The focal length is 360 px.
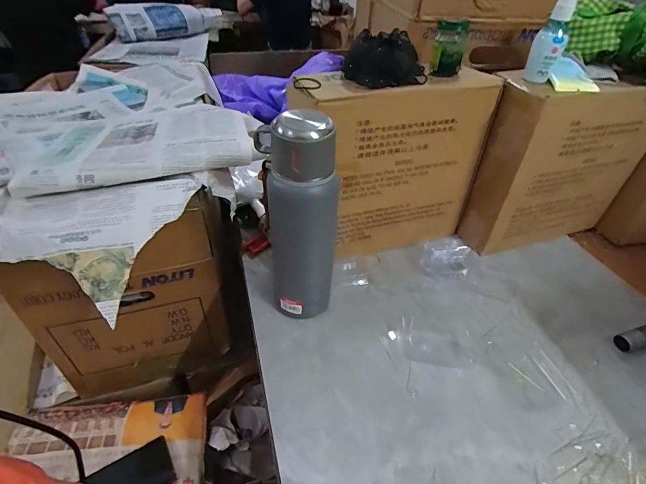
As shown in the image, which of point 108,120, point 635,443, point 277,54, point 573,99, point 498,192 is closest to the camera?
point 635,443

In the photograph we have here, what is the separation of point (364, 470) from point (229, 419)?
16.72 inches

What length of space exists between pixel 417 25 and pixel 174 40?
1.008 meters

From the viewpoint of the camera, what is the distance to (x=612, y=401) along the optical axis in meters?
0.436

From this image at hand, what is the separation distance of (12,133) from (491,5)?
34.51 inches

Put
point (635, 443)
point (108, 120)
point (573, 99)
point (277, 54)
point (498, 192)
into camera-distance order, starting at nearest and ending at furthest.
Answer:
point (635, 443) < point (573, 99) < point (498, 192) < point (108, 120) < point (277, 54)

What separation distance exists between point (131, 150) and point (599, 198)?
803 millimetres

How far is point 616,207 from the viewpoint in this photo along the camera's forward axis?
2.198ft

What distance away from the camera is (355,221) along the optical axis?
22.72 inches

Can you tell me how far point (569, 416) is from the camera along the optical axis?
1.380ft

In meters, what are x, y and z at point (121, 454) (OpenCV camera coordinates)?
(-0.345, 0.363, 0.616)

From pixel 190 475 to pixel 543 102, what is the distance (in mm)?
779

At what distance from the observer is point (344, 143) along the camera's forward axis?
0.480 m

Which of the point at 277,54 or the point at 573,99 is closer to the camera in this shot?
the point at 573,99

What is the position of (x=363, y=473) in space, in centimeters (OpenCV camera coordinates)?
(4.1, 23.7, 36.8)

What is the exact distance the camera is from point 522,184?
55.7 centimetres

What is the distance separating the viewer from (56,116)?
0.705 meters

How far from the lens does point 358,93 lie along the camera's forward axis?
0.451m

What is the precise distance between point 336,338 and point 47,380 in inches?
27.82

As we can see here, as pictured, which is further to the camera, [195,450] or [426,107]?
[195,450]

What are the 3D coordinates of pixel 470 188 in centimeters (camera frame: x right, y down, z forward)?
(25.4, -9.3, 61.9)

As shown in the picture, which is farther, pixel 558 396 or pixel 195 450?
pixel 195 450

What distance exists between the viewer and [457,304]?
1.803ft
